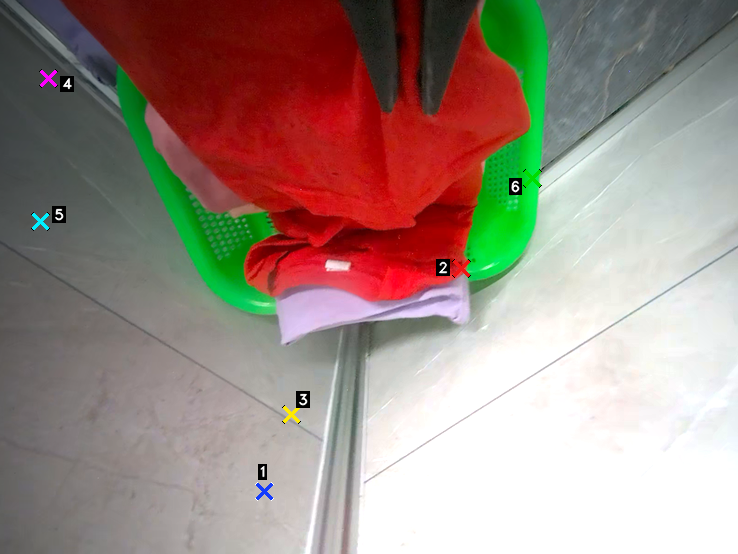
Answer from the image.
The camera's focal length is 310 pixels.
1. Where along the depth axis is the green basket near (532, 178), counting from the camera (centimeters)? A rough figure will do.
approx. 30 cm
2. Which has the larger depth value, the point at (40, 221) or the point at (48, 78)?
the point at (48, 78)
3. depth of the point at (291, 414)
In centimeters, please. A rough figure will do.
approx. 35 cm
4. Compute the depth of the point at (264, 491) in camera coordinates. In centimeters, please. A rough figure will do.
approx. 28 cm
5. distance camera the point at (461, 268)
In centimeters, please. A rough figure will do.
approx. 27 cm
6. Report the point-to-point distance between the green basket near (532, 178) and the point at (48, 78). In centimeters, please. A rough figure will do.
approx. 52 cm
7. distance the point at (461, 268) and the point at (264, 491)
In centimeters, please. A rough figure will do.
approx. 25 cm
